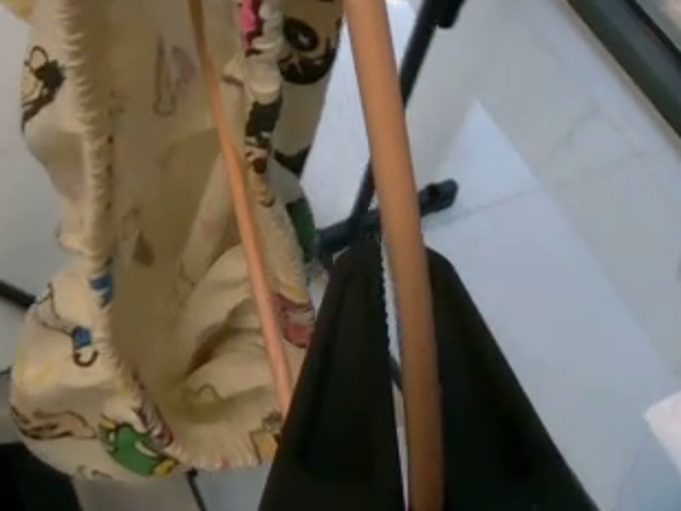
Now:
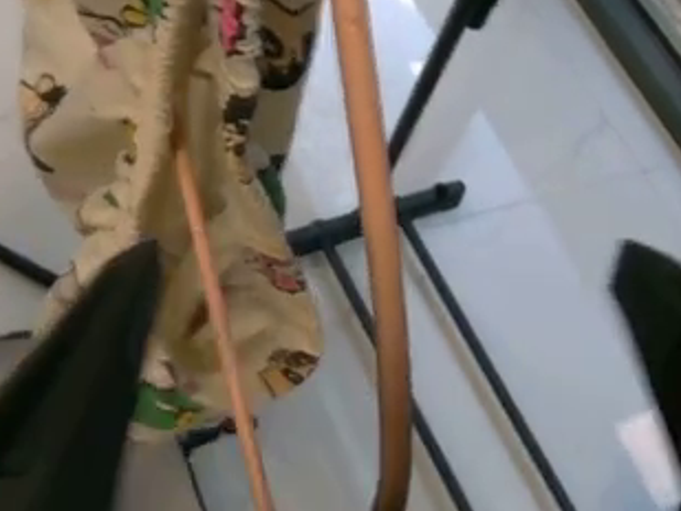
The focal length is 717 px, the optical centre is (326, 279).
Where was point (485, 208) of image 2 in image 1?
[483, 204]
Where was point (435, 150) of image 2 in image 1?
[427, 151]
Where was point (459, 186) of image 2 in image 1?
[452, 185]
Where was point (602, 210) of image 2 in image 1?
[601, 195]
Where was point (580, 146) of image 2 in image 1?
[580, 134]
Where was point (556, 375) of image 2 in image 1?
[570, 367]
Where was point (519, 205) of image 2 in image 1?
[521, 199]
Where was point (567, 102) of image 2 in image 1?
[563, 91]
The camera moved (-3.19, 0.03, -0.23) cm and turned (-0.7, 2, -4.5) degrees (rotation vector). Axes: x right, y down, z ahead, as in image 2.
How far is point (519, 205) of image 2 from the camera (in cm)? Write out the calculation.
Same point in image 1: (521, 199)
Lens distortion: small
Without the rotation = (521, 199) rotated by (0.7, -2, 4.5) degrees = (501, 205)
Disparity in x = 501 − 519 = -18 px
Pixels from centre = 501 − 326 = 175 px
Depth = (focal length × move right − pixels from centre × move ahead) / disparity = (717 × (-3.19) − 175 × (-0.23)) / (-18) = (-2287.23 − (-40.25)) / (-18) = -2246.98 / (-18) = 124.8 cm
